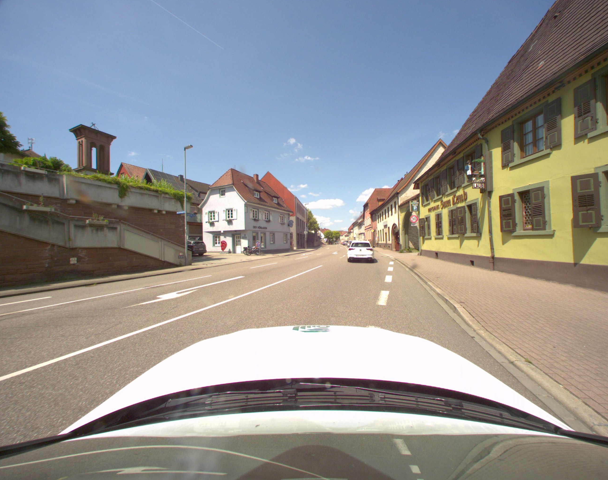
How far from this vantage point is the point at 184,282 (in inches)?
362

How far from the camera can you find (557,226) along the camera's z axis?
6776mm

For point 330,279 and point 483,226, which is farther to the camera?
point 483,226

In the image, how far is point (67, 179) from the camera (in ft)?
40.9

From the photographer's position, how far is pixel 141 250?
13414 mm

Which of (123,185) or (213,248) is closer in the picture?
(123,185)

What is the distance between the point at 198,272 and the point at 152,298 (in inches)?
258

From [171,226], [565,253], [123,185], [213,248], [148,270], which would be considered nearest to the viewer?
[565,253]

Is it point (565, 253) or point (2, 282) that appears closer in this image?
point (565, 253)

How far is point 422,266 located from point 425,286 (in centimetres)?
507

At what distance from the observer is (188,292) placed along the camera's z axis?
7.02 meters

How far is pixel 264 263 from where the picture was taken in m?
16.4

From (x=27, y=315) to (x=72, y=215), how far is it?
35.4ft

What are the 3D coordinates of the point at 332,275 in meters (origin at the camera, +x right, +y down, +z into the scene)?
(1.22, 1.52, 9.81)

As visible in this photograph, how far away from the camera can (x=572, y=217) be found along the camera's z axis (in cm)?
599

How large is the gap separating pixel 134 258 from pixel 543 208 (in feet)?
60.4

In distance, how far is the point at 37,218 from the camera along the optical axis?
976cm

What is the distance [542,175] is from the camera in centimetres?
715

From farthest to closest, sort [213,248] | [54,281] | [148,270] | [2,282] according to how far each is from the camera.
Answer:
[213,248]
[148,270]
[54,281]
[2,282]

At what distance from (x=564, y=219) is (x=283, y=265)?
1217cm

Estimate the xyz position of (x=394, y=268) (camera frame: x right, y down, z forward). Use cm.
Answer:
(469, 148, 1178)

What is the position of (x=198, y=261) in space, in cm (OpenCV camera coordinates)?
(-907, 179, 1988)

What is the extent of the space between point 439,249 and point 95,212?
21.3 m
